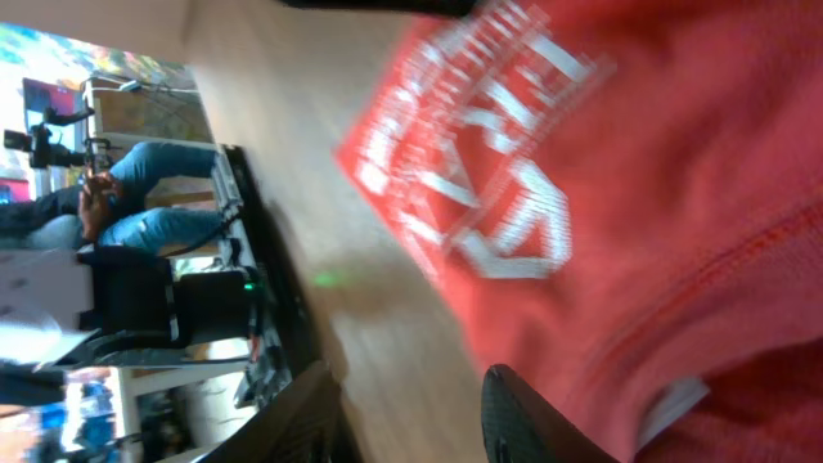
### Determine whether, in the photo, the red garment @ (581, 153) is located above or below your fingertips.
above

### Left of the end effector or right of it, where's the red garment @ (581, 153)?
right

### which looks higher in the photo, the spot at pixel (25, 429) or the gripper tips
the gripper tips

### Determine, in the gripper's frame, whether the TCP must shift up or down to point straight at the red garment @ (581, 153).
up

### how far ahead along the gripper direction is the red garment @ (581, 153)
approximately 0.047 m

